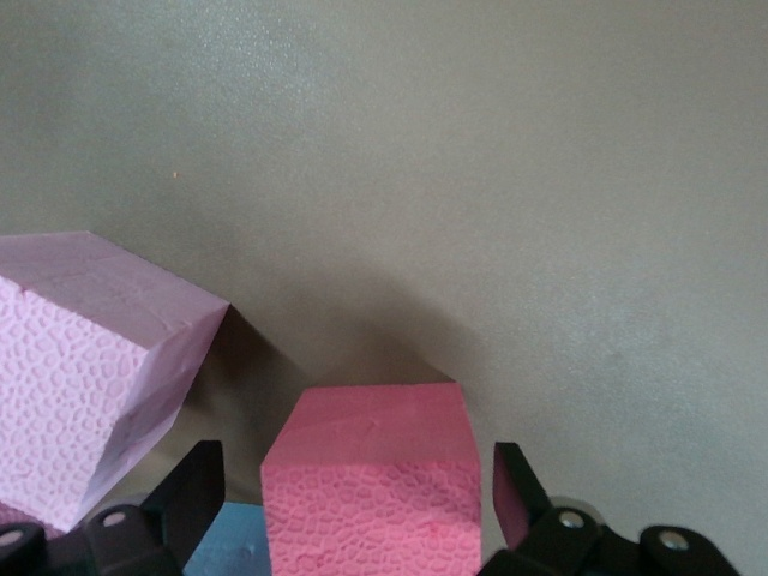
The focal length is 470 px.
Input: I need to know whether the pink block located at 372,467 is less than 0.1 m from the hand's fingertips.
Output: yep
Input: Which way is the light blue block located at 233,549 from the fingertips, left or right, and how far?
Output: Roughly 4.6 cm to the left.
